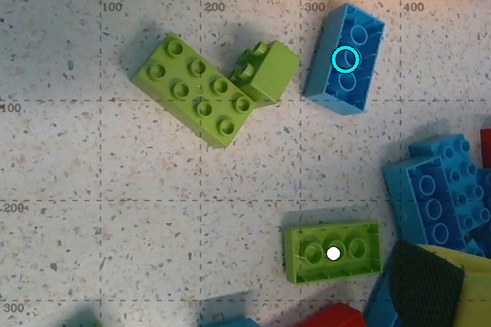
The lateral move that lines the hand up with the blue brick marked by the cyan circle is 0.09 m right.
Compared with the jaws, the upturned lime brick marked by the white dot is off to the right.
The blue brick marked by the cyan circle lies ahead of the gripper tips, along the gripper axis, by 0.18 m.
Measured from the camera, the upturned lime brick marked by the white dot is 0.25 m away.
